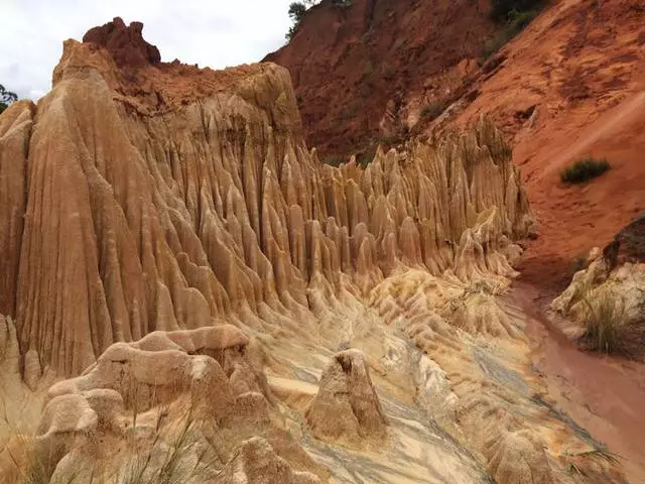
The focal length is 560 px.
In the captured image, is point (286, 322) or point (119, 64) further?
point (119, 64)

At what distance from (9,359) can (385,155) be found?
1210cm

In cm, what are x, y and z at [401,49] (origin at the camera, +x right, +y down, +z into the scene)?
(602, -1461, 4300)

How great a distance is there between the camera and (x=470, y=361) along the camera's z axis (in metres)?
9.70

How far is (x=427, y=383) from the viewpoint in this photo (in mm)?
9062

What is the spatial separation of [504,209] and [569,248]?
236 centimetres

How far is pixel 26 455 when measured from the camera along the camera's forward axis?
3.54 m

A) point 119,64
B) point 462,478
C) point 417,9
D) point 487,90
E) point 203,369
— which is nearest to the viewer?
point 203,369

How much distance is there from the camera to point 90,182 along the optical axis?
327 inches

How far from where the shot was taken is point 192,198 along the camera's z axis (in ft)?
36.7

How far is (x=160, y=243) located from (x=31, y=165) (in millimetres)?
2131

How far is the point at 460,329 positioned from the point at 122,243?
6616mm

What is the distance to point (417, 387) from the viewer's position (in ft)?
29.9

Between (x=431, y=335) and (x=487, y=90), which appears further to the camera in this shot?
(x=487, y=90)

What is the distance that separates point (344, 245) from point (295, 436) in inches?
301

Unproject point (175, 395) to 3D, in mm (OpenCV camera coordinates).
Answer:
(-1307, 1370, 5035)

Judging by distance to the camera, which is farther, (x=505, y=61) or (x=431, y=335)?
(x=505, y=61)

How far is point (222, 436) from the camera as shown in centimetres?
473

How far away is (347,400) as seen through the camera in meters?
6.57

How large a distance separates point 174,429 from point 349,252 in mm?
9411

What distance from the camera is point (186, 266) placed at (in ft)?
31.4

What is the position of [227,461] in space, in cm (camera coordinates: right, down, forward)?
(-71, 162, 419)

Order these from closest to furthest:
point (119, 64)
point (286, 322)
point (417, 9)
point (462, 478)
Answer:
point (462, 478) → point (286, 322) → point (119, 64) → point (417, 9)
